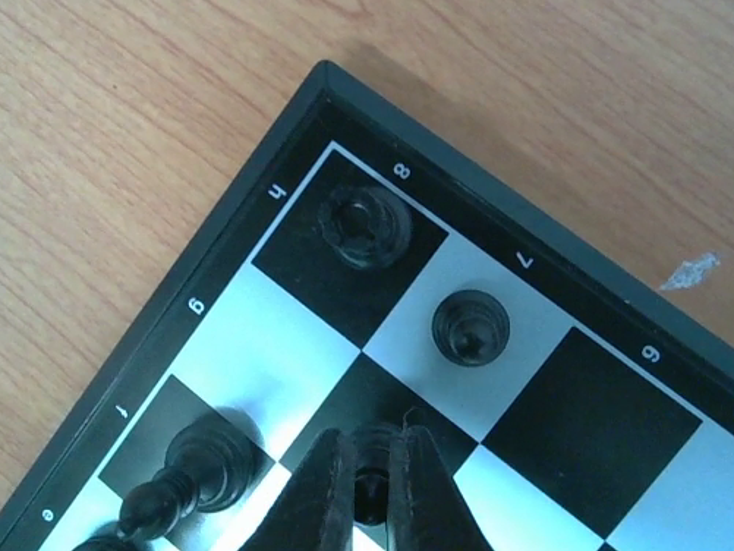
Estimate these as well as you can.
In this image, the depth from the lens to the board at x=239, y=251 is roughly 5.1 inches.
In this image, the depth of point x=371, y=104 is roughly 4.9 inches.
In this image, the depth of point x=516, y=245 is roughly 4.7 inches.
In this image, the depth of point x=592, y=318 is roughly 4.6 inches.
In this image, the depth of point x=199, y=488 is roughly 4.5 inches.
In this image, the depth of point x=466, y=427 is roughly 4.8 inches.
